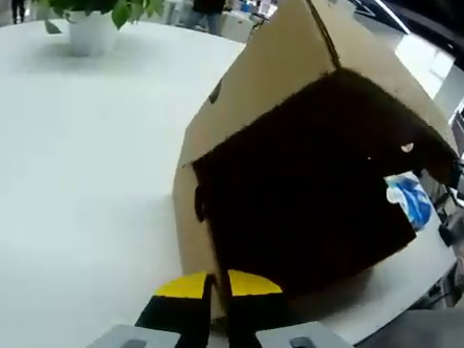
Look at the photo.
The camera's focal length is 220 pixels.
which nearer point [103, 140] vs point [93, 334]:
point [93, 334]
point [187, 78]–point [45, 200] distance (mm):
409
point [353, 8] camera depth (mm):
4178
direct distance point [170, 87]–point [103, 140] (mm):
212
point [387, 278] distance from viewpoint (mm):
274
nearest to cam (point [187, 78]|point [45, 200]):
point [45, 200]
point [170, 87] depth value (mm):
422
